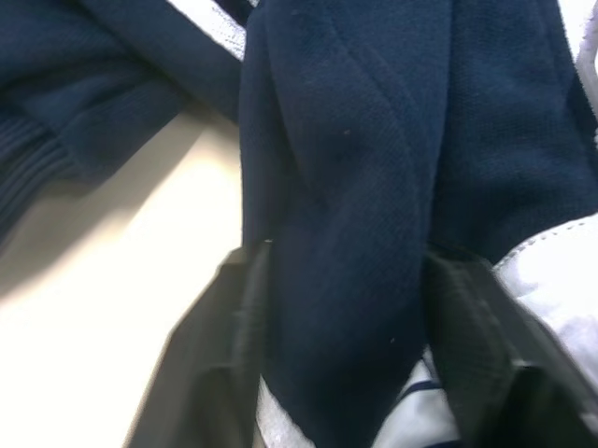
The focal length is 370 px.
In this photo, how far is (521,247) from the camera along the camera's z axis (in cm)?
8.5

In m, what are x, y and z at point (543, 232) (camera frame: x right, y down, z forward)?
(0.057, 0.002, 0.084)

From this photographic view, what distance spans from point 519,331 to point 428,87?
55mm

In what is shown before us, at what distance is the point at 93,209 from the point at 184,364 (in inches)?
2.94

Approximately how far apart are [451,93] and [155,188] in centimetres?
9.0

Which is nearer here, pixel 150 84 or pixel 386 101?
pixel 386 101

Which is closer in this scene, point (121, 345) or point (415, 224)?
point (415, 224)

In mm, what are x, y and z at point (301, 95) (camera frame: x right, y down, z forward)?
(1, -29, 82)

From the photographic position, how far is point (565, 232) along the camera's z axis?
3.25 inches

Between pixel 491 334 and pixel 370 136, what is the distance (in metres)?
0.044

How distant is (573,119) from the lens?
0.314 feet

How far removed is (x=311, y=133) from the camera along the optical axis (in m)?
0.082

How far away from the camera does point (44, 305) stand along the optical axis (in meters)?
0.111

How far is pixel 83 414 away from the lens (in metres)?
0.103

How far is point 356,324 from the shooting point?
3.05 inches

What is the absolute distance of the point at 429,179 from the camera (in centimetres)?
8.3

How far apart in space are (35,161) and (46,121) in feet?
0.037

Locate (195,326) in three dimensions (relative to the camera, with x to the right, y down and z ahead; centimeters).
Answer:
(-1.9, 1.9, 6.8)

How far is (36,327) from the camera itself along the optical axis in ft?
0.358

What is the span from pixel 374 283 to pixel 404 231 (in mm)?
12

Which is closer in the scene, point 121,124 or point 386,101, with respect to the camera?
point 386,101
